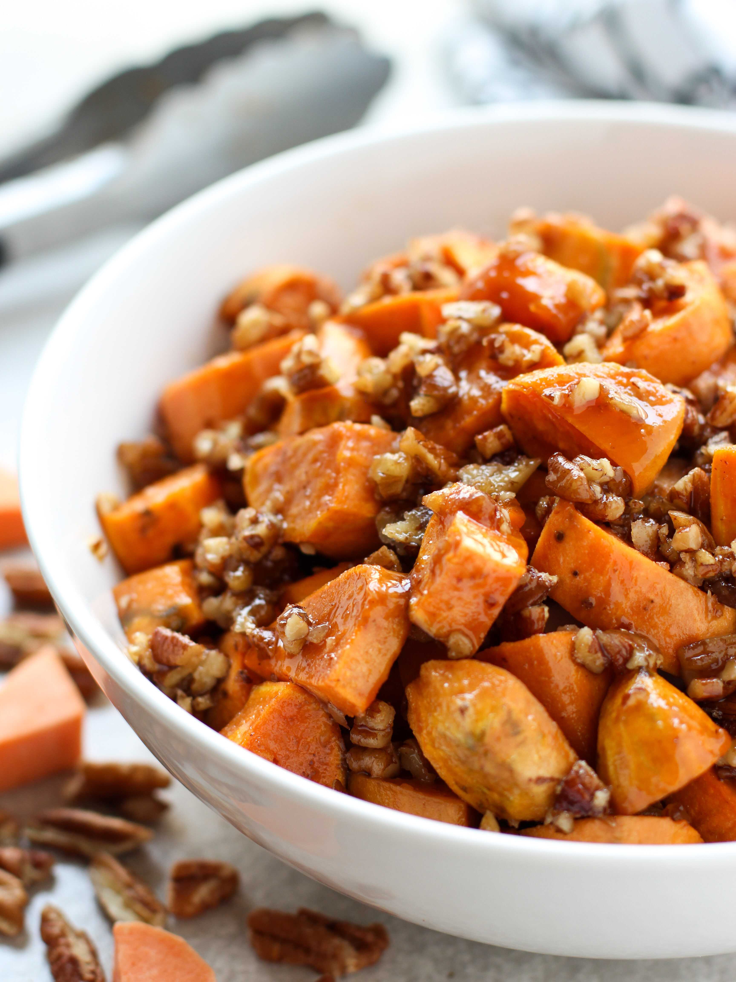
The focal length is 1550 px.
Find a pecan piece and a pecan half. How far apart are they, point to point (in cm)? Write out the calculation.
Pecan piece: pixel (86, 832), depth ≈ 33.9 cm
Pecan half: pixel (199, 886), depth ≈ 32.3 cm
Difference across the image ≈ 2.7 cm
Depth difference = 33.9 − 32.3 = 1.6 cm
Straight-line distance = √(difference across the image² + depth difference²) = √(2.7² + 1.6²) = 3.1 cm
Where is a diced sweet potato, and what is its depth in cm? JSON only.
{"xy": [596, 416], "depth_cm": 29.3}
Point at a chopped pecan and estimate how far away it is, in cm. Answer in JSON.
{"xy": [124, 893], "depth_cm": 32.5}
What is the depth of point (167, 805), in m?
0.345
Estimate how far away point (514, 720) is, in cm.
26.8
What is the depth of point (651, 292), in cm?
33.1
